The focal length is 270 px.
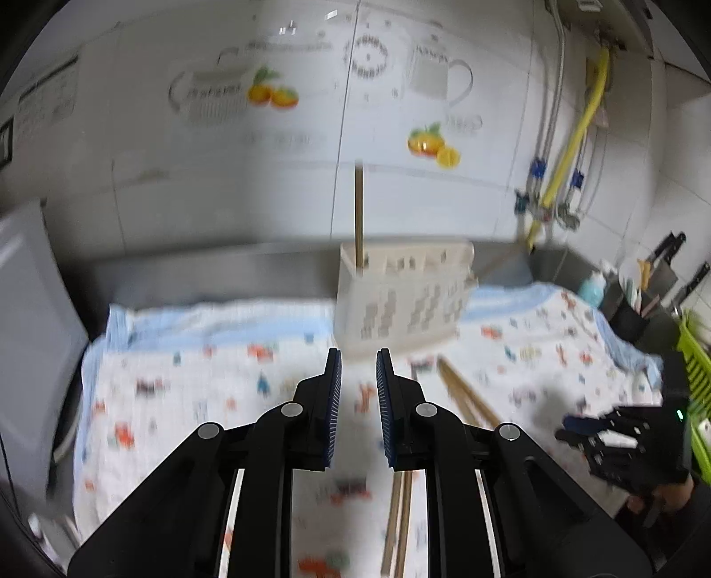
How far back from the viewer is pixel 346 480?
0.22 m

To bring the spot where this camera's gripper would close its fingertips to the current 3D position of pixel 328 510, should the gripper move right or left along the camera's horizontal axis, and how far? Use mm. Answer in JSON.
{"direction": "left", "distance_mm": 28}

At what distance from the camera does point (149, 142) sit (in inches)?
9.42

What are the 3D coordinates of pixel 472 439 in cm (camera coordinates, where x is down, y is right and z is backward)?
(4.4, 3.3, -6.5)

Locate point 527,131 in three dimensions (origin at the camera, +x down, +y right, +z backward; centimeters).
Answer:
(-29.7, 32.2, -38.5)

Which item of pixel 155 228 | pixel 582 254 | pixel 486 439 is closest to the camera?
pixel 486 439

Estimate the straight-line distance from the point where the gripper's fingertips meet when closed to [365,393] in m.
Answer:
0.21

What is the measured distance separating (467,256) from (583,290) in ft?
1.31

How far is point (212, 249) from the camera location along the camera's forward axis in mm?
340

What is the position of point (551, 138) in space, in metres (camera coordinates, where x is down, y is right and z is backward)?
(-0.280, 0.360, -0.359)

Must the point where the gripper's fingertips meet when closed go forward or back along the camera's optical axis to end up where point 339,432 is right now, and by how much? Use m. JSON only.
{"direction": "forward", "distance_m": 0.140}

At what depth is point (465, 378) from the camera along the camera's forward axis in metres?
0.35

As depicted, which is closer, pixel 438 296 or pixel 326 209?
pixel 438 296

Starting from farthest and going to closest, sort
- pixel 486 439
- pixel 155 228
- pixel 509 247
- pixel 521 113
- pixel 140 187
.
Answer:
1. pixel 509 247
2. pixel 521 113
3. pixel 155 228
4. pixel 140 187
5. pixel 486 439

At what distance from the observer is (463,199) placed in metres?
0.44

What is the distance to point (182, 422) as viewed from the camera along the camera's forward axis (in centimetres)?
23.7

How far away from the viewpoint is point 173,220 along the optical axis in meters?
0.31

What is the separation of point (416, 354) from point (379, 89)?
375mm

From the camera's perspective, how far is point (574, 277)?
564mm

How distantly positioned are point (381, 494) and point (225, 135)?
44.3 cm

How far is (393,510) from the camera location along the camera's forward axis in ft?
0.65

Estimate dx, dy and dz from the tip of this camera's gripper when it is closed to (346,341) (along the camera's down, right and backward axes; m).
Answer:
(0.031, -0.014, -0.205)

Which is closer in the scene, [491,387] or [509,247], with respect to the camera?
[491,387]

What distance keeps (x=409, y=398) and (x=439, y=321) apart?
29.9 centimetres

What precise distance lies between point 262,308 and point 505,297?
0.49 metres

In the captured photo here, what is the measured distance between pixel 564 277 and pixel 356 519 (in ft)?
2.44

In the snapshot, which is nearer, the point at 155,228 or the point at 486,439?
the point at 486,439
